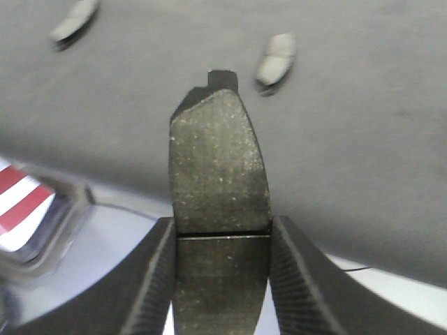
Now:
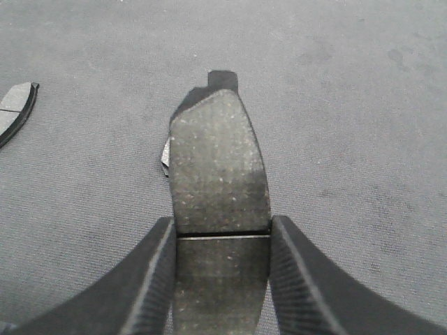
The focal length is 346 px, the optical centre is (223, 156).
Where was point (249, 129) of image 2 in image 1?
moved
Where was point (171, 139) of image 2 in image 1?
moved
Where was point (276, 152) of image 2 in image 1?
[355, 81]
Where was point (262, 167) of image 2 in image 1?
moved
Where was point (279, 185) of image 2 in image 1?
[356, 105]
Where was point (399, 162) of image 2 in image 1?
out of view
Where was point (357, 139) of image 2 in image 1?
[429, 77]
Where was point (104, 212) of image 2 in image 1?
hidden
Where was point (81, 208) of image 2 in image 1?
hidden
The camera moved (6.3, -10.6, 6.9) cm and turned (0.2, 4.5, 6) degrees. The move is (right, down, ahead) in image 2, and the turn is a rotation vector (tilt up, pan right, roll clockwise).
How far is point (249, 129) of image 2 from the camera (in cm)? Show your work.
Match in image 1: it moved, so can't triangulate
Estimated depth ≈ 11.8 cm
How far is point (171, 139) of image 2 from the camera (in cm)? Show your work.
Match in image 1: it moved, so can't triangulate
Estimated depth ≈ 11.5 cm
